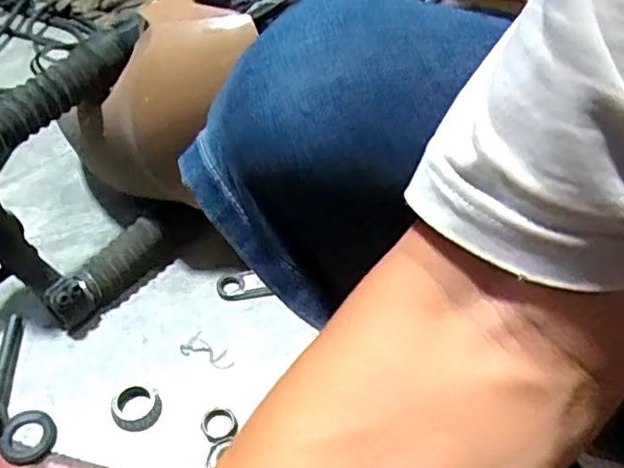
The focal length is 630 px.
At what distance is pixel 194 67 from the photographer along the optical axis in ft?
2.038

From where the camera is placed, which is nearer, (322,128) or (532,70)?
(532,70)

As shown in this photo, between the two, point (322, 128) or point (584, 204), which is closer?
point (584, 204)

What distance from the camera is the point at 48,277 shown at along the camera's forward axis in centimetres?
63.5

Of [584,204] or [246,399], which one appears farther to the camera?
[246,399]

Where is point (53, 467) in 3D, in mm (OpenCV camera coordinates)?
(-230, 208, 544)

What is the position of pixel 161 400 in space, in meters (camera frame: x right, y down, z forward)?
(-0.142, 0.157, 0.586)

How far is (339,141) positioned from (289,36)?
0.164ft

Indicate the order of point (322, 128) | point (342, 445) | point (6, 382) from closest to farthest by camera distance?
point (342, 445) < point (322, 128) < point (6, 382)

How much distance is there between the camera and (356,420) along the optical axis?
0.727 feet

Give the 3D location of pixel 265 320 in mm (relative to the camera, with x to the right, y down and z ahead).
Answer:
(-50, 91, 659)

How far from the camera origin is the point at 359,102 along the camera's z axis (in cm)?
24.2

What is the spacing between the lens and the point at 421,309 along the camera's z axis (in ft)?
0.771

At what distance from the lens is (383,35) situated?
25.7cm

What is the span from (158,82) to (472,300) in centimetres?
47.9

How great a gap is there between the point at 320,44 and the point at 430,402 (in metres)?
0.141

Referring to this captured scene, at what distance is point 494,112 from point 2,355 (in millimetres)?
561

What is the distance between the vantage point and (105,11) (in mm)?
1110

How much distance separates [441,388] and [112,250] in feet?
1.668

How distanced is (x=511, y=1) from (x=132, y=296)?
33.25 inches

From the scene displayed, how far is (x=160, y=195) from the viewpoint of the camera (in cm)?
68.7

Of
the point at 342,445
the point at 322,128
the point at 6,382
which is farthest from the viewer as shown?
the point at 6,382

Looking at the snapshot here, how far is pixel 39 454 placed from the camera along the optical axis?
550mm
